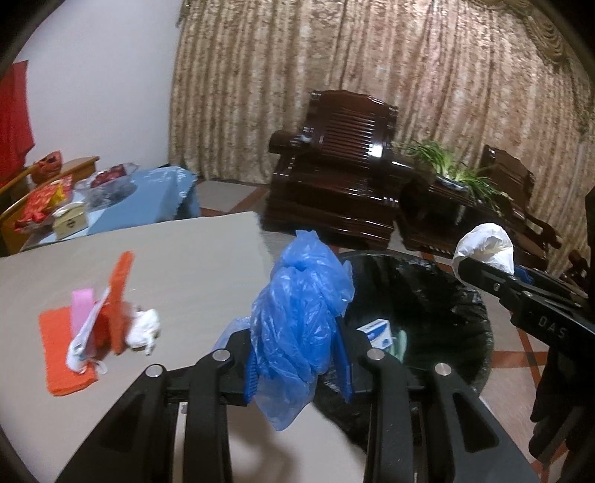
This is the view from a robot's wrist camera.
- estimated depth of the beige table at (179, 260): 391 mm
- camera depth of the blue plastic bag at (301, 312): 89 mm
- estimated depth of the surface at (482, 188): 1190 mm
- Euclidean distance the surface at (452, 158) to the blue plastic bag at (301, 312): 1815 mm
